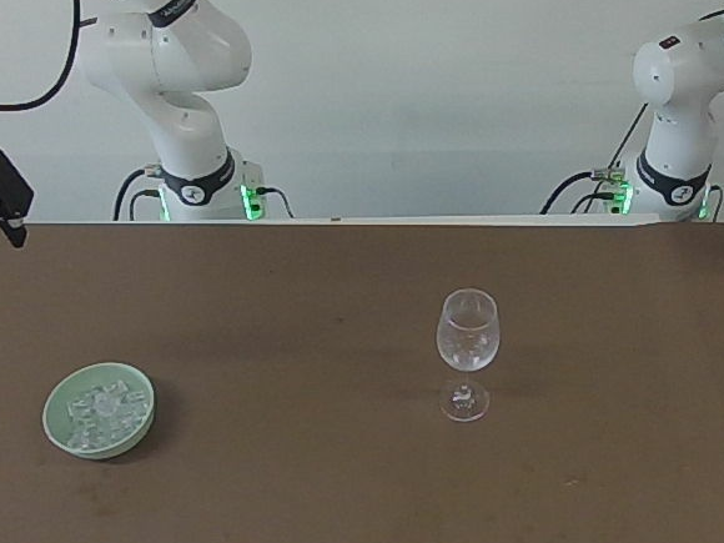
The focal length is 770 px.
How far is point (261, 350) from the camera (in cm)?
109.6
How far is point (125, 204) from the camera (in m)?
1.432
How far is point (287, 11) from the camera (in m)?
1.590
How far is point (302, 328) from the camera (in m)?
1.118
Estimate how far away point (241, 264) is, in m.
1.193
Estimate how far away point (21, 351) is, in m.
1.085
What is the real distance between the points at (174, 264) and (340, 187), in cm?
85.1
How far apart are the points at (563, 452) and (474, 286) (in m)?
0.312
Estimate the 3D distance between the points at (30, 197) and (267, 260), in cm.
53.1
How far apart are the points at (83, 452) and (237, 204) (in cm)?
55.3
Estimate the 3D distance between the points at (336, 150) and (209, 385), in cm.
99.9
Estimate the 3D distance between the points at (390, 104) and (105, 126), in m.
0.664
